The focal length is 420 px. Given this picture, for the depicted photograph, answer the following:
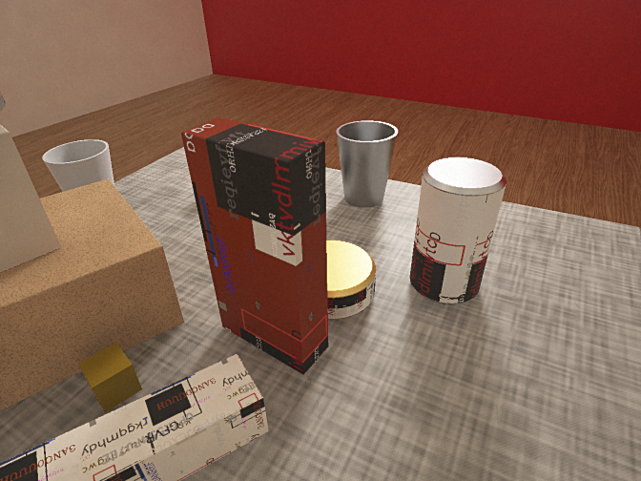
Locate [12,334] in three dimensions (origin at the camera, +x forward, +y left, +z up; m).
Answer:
(0.293, 0.221, -0.067)

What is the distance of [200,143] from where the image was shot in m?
0.27

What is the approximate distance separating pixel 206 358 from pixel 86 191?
218 mm

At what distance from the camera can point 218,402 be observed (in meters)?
0.27

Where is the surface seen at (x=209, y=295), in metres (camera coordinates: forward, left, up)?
(0.418, 0.112, -0.055)

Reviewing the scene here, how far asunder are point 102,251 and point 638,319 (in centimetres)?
46.1

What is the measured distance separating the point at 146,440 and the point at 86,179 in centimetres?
38.7

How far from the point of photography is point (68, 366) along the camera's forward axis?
0.33 meters

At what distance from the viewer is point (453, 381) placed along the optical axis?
331mm

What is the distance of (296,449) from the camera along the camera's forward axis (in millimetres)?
287

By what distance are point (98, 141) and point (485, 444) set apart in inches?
22.15

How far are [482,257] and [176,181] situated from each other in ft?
1.49

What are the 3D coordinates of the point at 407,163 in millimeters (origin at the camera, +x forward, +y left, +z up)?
(2448, -498, 442)

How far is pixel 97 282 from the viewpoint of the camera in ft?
1.04

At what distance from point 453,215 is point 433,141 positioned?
2515 millimetres

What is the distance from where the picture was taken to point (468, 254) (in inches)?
14.34

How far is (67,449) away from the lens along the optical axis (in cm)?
24.6

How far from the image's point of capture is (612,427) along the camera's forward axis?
0.983 ft
